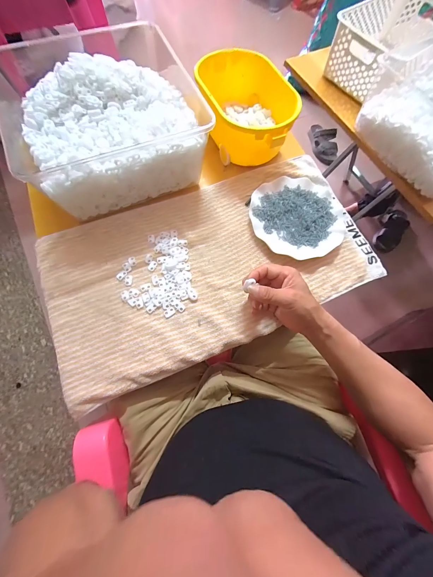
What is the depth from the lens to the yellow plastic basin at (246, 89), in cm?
49.4
